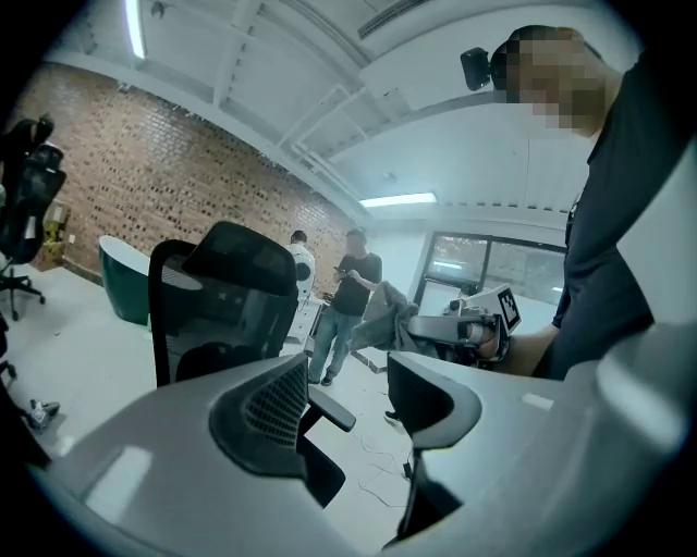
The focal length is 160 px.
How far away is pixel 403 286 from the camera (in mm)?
2717

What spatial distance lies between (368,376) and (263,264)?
2419 mm

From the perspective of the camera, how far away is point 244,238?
439 mm

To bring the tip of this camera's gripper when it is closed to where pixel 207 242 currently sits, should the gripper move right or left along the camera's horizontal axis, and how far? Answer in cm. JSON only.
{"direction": "left", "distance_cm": 37.0}

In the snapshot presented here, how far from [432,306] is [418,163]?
2.18m

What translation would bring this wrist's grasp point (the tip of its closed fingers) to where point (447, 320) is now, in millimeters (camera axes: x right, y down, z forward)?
(101, -5, 54)

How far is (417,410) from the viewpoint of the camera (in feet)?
0.21

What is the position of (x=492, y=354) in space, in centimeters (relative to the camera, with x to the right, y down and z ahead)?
(18.0, 9.7, 15.5)

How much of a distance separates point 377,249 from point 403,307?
10.559 feet

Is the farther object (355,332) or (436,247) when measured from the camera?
(436,247)

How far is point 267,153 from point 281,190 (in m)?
0.60

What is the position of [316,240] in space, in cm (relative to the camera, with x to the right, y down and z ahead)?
(-57.4, -64.6, 288.6)

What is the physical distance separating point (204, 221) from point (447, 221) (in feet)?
12.12

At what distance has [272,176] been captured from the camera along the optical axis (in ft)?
6.95

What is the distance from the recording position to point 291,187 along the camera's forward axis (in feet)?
7.72

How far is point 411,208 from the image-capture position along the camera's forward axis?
2829 mm

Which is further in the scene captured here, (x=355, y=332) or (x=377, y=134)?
(x=377, y=134)

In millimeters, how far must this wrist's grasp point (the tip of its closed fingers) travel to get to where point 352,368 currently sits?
2706

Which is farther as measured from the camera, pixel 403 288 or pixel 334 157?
pixel 403 288

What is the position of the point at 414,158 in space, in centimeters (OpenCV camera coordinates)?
(83.7, -150.9, 174.2)

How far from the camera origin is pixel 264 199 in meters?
2.11

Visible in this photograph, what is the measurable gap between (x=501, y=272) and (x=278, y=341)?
9.812ft

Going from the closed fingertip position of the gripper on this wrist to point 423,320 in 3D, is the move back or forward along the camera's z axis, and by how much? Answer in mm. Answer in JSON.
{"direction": "forward", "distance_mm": 57}

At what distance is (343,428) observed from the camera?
0.43 meters

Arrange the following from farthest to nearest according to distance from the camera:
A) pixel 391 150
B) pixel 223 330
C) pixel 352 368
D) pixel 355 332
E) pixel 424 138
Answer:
1. pixel 352 368
2. pixel 391 150
3. pixel 424 138
4. pixel 223 330
5. pixel 355 332

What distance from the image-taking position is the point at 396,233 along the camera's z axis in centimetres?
311.7

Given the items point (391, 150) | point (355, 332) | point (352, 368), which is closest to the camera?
point (355, 332)
